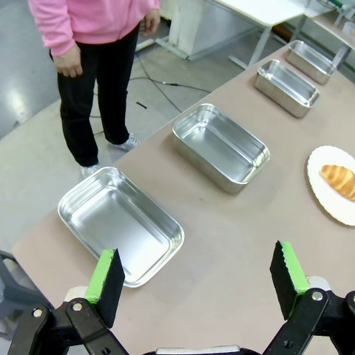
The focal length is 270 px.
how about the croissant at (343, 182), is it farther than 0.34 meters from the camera yes
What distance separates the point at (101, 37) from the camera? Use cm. ~76.9 centimeters
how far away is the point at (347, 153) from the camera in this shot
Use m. ~0.658 meters
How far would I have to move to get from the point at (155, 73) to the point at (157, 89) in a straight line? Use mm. ~204 millimeters
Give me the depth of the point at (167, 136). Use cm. ~56.3 centimeters
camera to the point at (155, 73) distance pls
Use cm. ~205.4 centimeters
